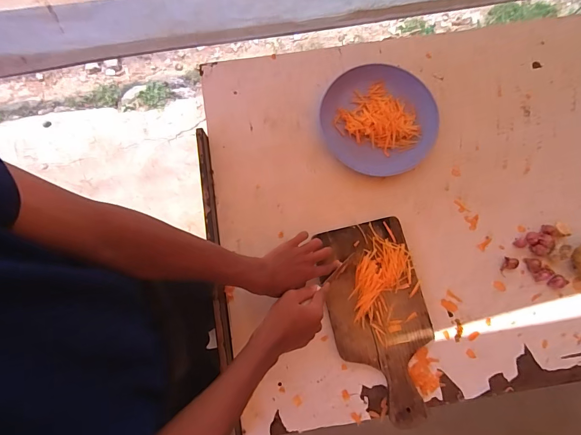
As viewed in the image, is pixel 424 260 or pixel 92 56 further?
pixel 92 56

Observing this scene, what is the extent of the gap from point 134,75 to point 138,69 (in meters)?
0.038

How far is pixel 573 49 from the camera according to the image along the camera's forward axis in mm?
764

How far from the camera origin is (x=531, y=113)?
72.8 centimetres

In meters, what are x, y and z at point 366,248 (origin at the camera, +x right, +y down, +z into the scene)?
(0.137, 0.056, 0.652)

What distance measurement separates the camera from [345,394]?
618 mm

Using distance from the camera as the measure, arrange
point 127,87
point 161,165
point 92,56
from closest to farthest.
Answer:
1. point 92,56
2. point 161,165
3. point 127,87

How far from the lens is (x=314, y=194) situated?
0.690 metres

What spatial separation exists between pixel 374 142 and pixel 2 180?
590 millimetres

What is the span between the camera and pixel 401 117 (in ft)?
2.293

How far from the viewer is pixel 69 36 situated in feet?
2.354

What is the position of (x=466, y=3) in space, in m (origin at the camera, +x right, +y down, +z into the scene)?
(0.432, -0.527, 0.888)

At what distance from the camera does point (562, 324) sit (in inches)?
25.16

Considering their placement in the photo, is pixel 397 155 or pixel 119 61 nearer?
pixel 397 155

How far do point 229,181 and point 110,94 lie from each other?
133.3cm

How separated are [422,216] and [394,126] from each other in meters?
0.179

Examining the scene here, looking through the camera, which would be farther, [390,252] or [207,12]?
[207,12]

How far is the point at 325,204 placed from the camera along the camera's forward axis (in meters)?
0.685

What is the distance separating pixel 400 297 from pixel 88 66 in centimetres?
180.0

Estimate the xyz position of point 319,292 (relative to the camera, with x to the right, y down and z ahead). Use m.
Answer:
(0.046, 0.122, 0.587)

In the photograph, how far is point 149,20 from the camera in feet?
2.372

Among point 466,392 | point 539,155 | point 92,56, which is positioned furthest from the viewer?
point 92,56

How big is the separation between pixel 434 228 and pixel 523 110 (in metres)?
0.314
